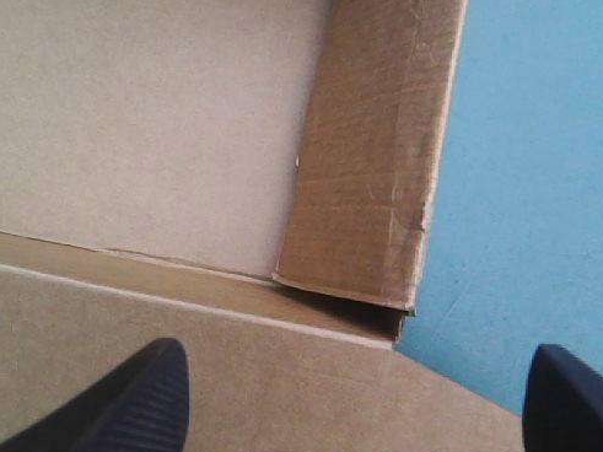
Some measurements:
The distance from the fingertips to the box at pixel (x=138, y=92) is 25.1 cm.
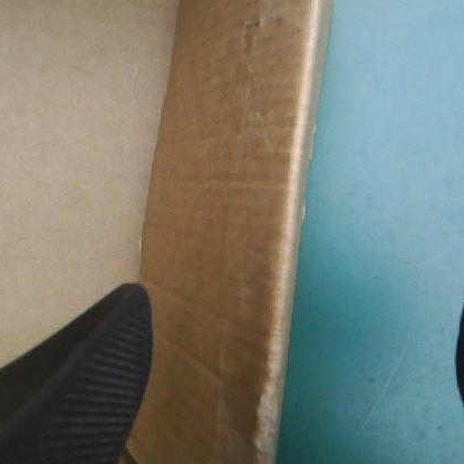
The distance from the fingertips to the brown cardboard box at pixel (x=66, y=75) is 17.2 cm.
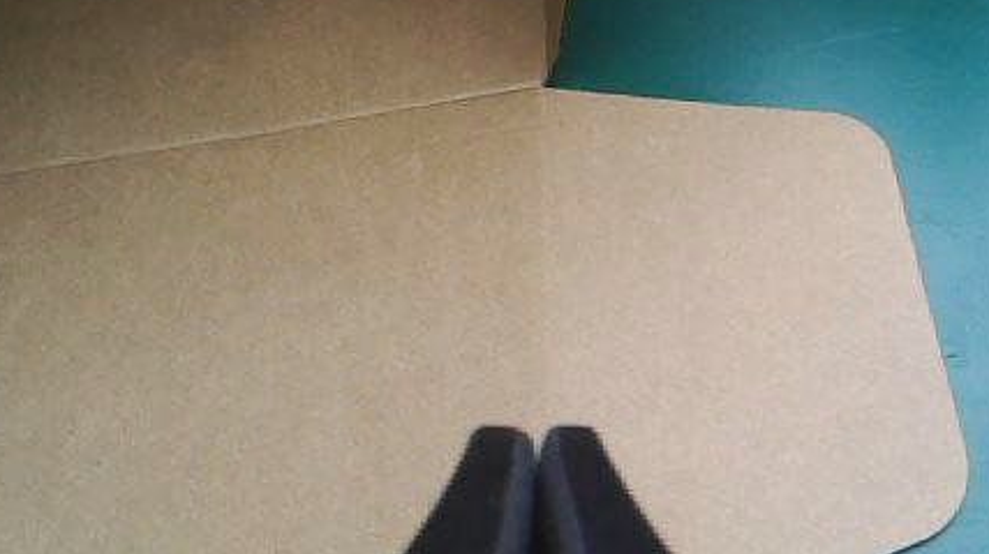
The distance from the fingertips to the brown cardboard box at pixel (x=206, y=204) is 25.2 cm.
